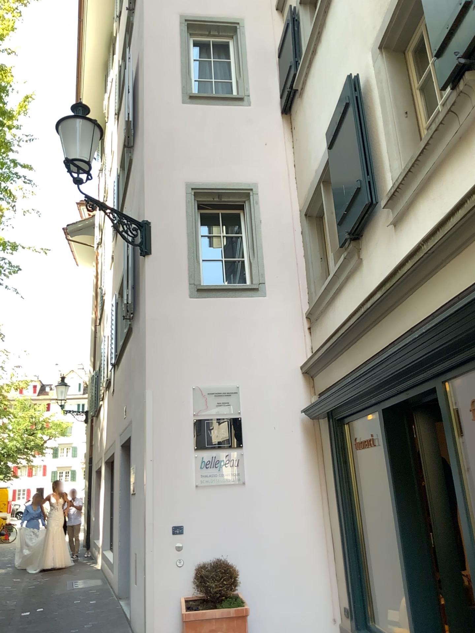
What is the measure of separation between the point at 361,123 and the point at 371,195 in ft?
2.17

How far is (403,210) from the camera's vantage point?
334 cm

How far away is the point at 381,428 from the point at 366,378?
76cm

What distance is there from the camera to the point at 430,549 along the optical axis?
3762mm

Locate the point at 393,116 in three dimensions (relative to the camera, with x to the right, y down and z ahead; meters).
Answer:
(1.08, -1.39, 3.69)

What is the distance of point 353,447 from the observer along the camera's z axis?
467cm

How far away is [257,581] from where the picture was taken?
15.2ft

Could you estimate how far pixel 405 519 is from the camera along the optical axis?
382 centimetres

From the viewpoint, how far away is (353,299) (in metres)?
4.23

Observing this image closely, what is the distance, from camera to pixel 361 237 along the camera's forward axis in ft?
13.5

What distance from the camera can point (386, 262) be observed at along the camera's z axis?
362 cm

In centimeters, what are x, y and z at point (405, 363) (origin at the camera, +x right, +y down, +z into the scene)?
(97, 28, 307)

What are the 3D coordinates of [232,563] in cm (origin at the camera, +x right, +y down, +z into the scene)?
(-5, 219, 464)

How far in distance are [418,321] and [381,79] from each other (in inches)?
78.5

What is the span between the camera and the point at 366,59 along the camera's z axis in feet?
13.2
